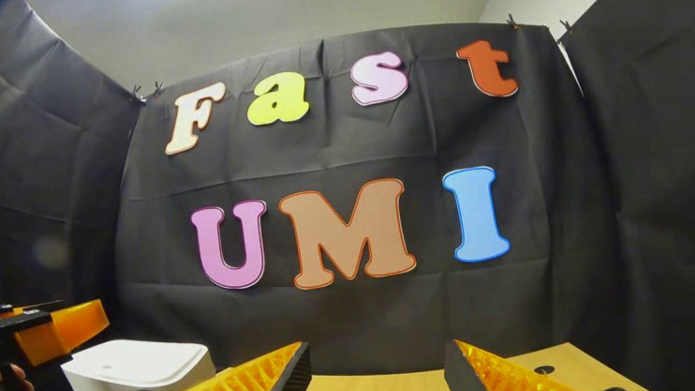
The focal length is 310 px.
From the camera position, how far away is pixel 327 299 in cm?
82.9

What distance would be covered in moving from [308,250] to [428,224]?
0.35m

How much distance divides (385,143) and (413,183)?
16.0 centimetres

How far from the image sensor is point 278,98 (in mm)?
1036

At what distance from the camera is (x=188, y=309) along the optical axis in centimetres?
86.3

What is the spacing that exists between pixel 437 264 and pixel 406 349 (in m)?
0.29

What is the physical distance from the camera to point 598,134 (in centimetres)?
76.2

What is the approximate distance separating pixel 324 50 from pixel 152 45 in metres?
1.64

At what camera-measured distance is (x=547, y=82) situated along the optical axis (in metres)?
0.84

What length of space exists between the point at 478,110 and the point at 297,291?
836mm

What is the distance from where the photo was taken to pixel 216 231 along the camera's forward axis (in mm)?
918

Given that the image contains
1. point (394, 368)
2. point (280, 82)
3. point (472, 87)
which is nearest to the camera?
point (394, 368)

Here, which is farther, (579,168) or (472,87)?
(472,87)

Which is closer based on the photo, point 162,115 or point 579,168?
point 579,168

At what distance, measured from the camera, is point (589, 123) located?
780 mm

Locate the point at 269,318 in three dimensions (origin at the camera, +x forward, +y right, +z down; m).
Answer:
(0.843, -0.243, 0.411)

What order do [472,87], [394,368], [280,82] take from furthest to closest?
[280,82], [472,87], [394,368]

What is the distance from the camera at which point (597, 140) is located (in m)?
0.76

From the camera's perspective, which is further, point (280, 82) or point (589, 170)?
point (280, 82)

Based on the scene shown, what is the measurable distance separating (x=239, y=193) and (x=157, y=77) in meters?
1.93

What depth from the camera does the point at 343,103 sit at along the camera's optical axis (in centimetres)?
98.1

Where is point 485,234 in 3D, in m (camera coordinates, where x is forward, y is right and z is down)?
(0.788, 0.383, 0.115)

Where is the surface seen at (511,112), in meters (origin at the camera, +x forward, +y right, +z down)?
(0.866, 0.518, -0.320)
